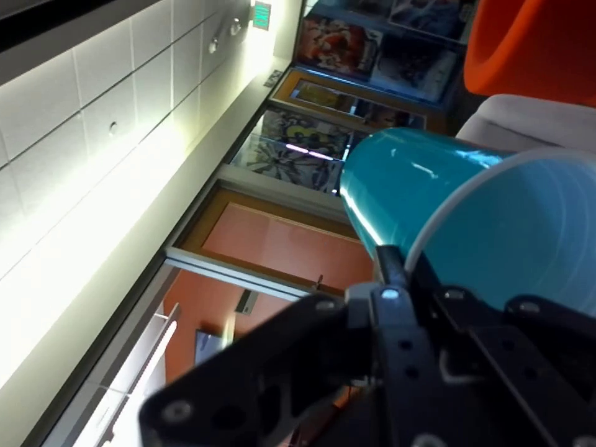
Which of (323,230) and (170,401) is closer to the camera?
(170,401)

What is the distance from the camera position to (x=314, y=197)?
11.463ft

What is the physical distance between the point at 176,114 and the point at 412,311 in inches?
139.02

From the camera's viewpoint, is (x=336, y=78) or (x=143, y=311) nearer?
(x=143, y=311)

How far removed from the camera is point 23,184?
2232mm

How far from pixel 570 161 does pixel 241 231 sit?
10.924ft

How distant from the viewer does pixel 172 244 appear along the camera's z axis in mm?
3300

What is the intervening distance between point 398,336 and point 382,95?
16.075ft

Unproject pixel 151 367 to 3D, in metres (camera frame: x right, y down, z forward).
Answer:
(-1.017, 1.003, 3.202)

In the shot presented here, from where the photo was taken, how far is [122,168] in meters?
2.96

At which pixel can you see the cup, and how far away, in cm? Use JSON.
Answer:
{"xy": [402, 180], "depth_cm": 18.0}

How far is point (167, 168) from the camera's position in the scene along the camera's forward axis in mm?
3521

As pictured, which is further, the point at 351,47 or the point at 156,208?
the point at 351,47

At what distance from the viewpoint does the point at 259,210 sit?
3.53 meters

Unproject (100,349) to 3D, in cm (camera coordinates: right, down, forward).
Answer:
(-118.5, 75.6, 278.2)

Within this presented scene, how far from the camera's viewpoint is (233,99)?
14.395ft

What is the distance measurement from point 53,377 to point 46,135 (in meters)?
1.30

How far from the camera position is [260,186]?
11.688 feet
